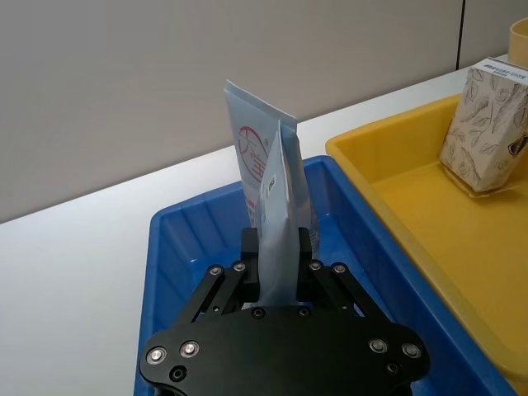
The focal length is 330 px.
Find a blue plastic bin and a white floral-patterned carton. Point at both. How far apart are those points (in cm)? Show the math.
Blue plastic bin: pixel (195, 234), depth ≈ 31.6 cm
White floral-patterned carton: pixel (487, 136), depth ≈ 28.6 cm
Gap across the image ≈ 28.0 cm
Depth gap = 31.6 - 28.6 = 3.0 cm
Straight-line distance = √(gap across the image² + depth gap²) = √(28.0² + 3.0²) = 28.2 cm
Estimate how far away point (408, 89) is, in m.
0.522
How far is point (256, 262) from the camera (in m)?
0.159
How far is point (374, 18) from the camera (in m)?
0.455
